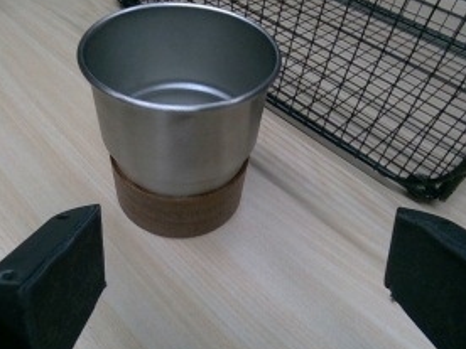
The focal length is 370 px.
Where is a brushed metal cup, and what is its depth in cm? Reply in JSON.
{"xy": [181, 61], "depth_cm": 18.6}
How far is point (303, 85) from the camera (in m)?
0.276
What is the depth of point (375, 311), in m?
0.168
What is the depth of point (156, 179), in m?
0.152
